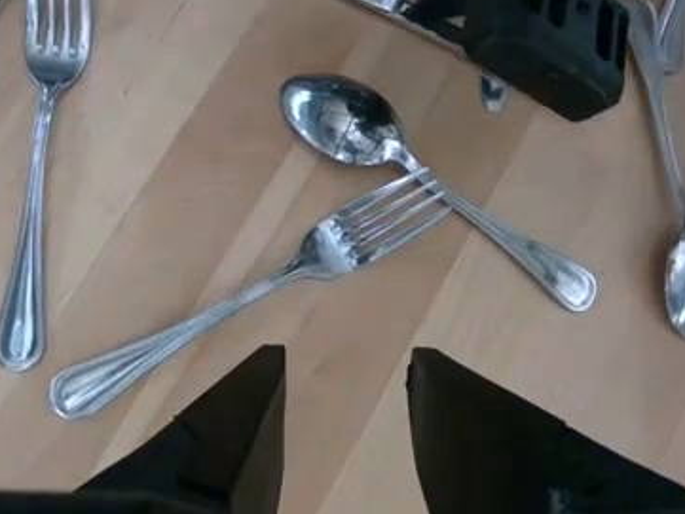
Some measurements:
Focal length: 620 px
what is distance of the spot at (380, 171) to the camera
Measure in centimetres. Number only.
29.6
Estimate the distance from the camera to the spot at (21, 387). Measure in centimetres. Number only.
24.5
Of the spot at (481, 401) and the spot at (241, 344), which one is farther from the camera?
spot at (241, 344)
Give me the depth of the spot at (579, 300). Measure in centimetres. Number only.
31.2
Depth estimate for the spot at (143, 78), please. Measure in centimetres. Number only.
27.3
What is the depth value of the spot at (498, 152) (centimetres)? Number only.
31.3
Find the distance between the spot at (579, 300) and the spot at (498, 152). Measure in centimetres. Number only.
8.2
